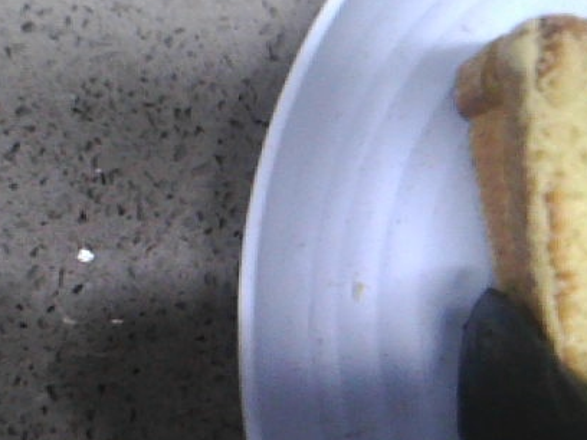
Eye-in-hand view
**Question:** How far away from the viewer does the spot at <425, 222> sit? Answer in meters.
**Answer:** It's 0.15 meters away.

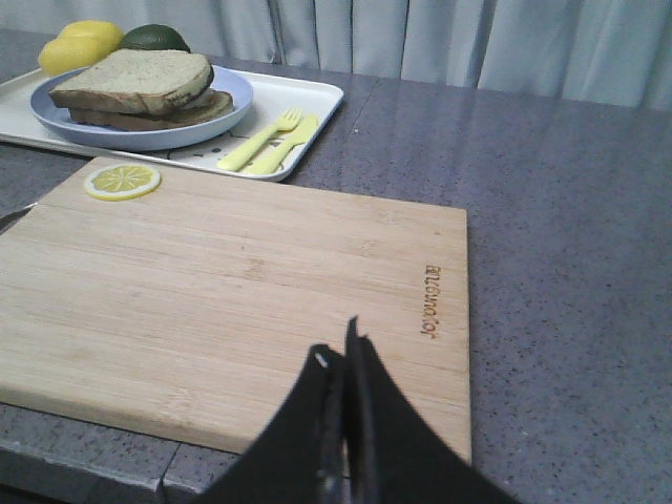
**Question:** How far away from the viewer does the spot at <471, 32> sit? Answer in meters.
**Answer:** It's 0.69 meters away.

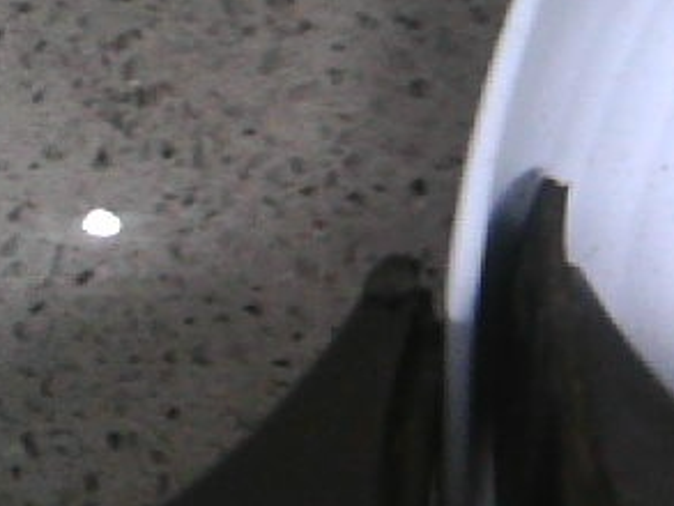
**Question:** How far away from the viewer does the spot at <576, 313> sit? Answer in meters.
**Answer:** It's 0.10 meters away.

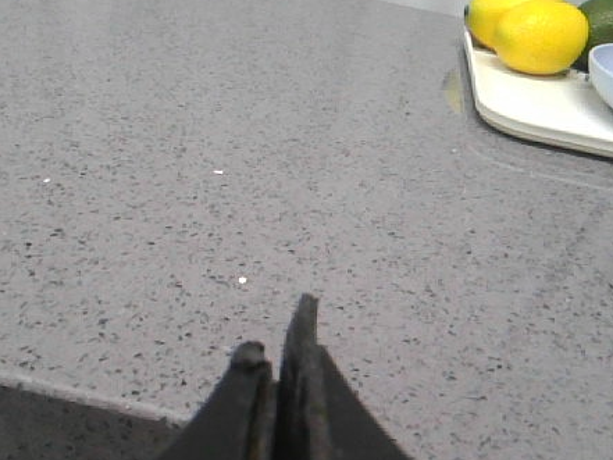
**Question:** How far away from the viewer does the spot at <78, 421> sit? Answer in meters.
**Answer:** It's 0.19 meters away.

